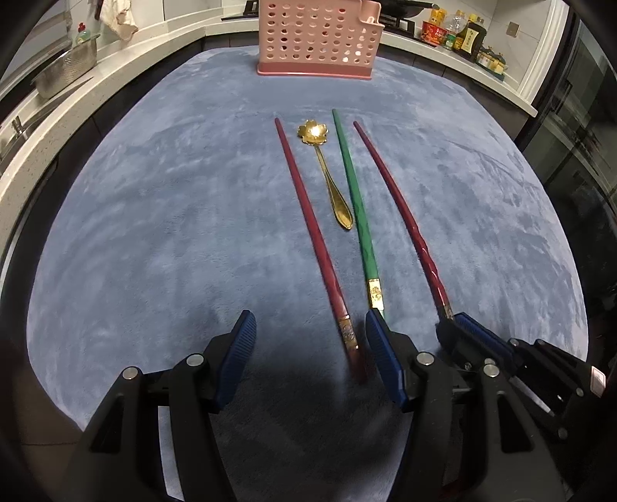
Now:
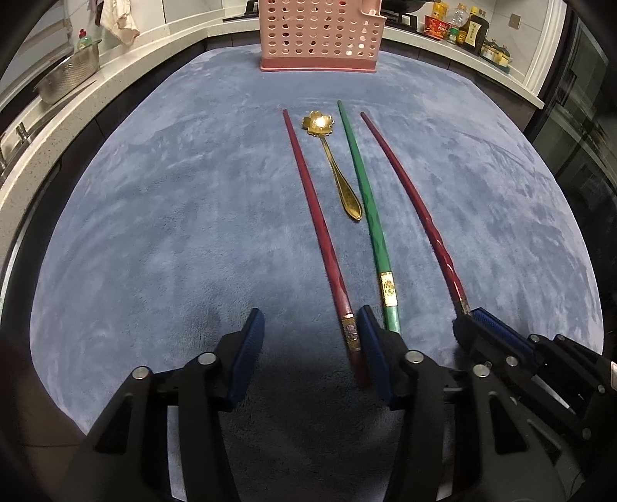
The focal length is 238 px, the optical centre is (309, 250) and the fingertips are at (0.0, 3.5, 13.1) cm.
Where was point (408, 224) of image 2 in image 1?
[396, 232]
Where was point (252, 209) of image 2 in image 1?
[249, 216]
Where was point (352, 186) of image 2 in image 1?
[343, 195]
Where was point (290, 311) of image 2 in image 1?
[285, 313]
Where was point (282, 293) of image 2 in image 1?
[277, 296]
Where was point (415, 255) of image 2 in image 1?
[401, 262]
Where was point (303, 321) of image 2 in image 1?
[297, 322]
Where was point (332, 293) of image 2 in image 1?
[329, 296]
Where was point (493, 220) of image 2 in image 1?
[479, 229]
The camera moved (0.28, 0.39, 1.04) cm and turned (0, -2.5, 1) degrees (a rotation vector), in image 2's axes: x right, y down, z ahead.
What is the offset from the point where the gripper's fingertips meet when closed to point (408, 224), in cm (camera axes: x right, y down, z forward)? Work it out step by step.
Same point in image 1: (396, 232)
Lens distortion: small
Corrected for the turn = (396, 232) rotated by (0, 2.5, -1) degrees = (408, 230)
Shift in y = 230 - 224 = 6 px, too small to triangulate
Estimated depth ≈ 15.3 cm
Right of the camera ≈ 6.9 cm
Down from the camera ≈ -1.8 cm
From the fingertips = (right, down, depth) - fingertips = (6.9, -1.8, 15.3) - (0.0, 3.5, 13.1) = (6.9, -5.3, 2.2) cm
Between the fingers? no
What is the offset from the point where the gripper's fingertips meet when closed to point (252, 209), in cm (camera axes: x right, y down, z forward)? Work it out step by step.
Same point in image 1: (249, 216)
Lens distortion: small
Corrected for the turn = (249, 216) rotated by (0, 2.5, -1) degrees = (259, 217)
Shift in y = 217 - 209 = 8 px, too small to triangulate
Estimated depth ≈ 15.3 cm
Right of the camera ≈ -3.8 cm
Down from the camera ≈ -2.7 cm
From the fingertips = (right, down, depth) - fingertips = (-3.8, -2.7, 15.3) - (0.0, 3.5, 13.1) = (-3.8, -6.2, 2.2) cm
Between the fingers? no
